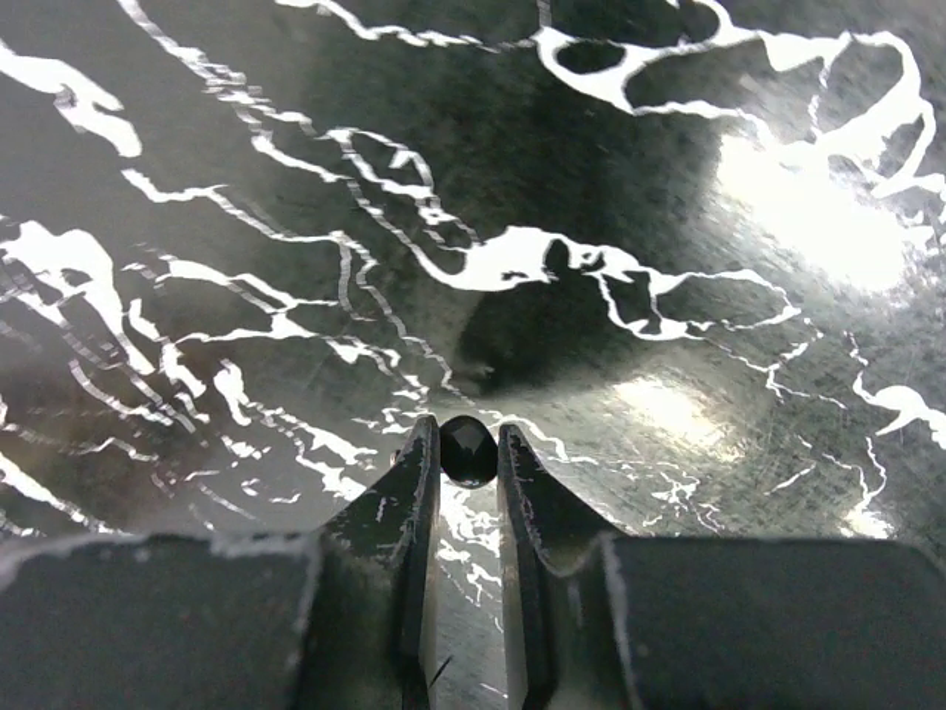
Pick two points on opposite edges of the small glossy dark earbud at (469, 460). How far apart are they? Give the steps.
Actual size ≈ 1.8 cm
Edge pixels: (469, 416), (469, 487)
Size in pixels = 487 − 416 = 71 px
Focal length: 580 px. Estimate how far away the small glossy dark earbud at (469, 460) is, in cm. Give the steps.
Depth = focal length × actual size ÷ size in pixels = 580 × 1.8 ÷ 71 = 14.7 cm
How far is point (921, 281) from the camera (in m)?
0.121
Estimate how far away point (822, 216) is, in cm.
12.0
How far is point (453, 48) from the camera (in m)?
0.122
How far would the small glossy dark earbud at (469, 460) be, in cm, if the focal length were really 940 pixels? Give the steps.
Depth = focal length × actual size ÷ size in pixels = 940 × 1.8 ÷ 71 = 23.8 cm
